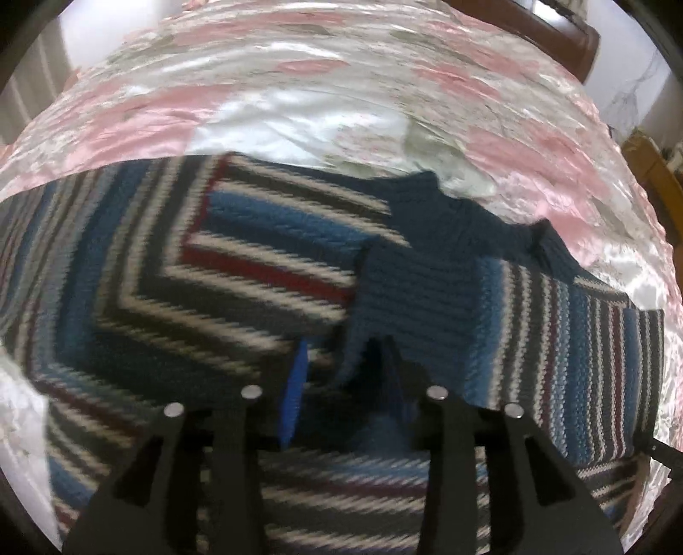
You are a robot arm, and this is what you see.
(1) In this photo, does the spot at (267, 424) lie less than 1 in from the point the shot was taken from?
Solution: no
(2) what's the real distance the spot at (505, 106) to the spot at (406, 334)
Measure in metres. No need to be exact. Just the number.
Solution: 0.43
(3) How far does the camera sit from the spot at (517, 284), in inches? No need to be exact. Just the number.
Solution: 6
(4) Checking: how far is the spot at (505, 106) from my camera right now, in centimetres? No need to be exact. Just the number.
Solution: 30
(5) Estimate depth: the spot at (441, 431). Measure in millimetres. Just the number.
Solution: 62
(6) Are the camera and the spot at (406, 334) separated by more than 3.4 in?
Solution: yes
